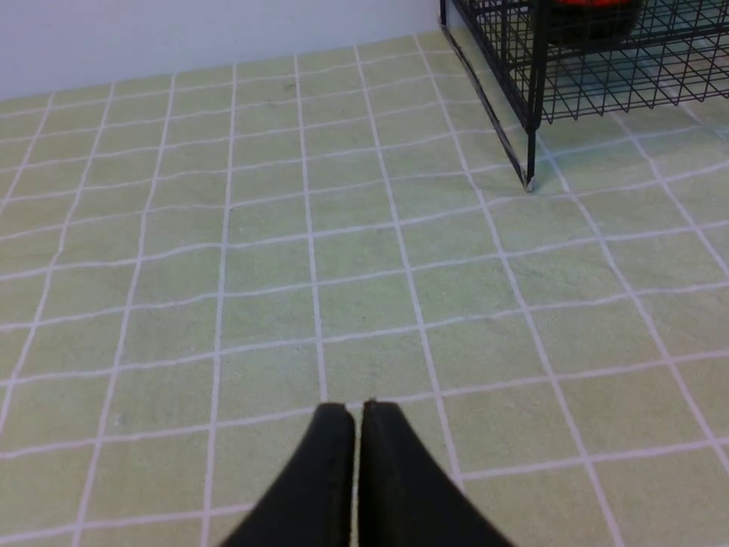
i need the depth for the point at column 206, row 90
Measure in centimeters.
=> 52.1
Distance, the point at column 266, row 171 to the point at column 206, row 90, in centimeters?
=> 13.3
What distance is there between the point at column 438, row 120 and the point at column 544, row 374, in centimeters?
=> 21.9
